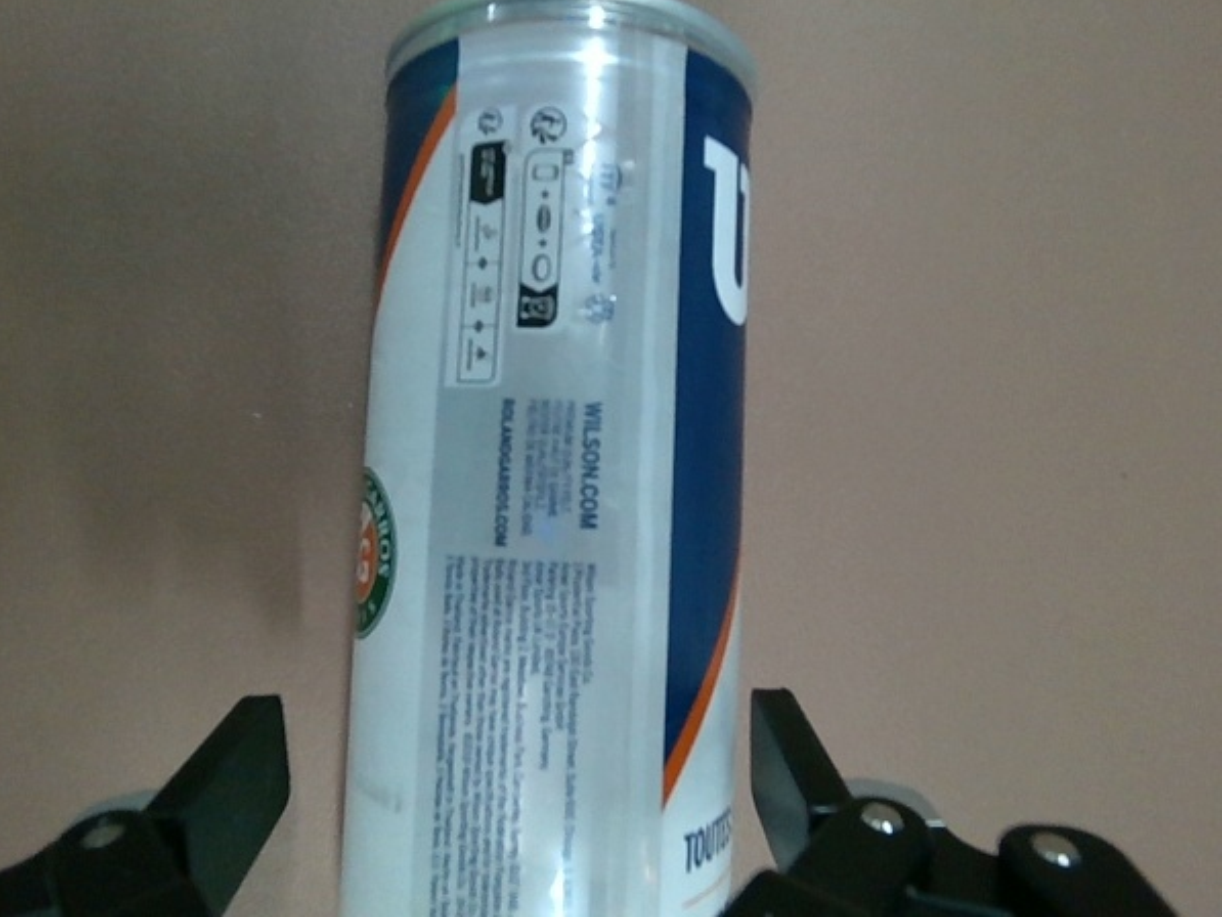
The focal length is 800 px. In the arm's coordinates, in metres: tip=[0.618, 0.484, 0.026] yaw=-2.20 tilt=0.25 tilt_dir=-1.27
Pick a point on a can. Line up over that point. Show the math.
Can: at (547, 649)
Spot straight below the gripper: (519, 717)
Offset right in the picture ≈ 0.002 m
Offset up in the picture ≈ 0.019 m
Picture right, in the arm's axes = (cos(yaw), sin(yaw)) = (cos(-2.20), sin(-2.20)) = (-0.589, -0.808)
Picture up, in the arm's axes = (-sin(yaw), cos(yaw)) = (0.808, -0.589)
Move = offset right × picture right + offset up × picture up = 0.002 × (-0.589, -0.808) + 0.019 × (0.808, -0.589) = (0.014, -0.013) m
Target = tip + move = (0.618, 0.484) + (0.014, -0.013) = (0.632, 0.471) m
Length of the move = √(0.014² + (-0.013)²) = 0.019 m
Already lined up (within 0.02 m)? 0.019 < 0.02, so yes
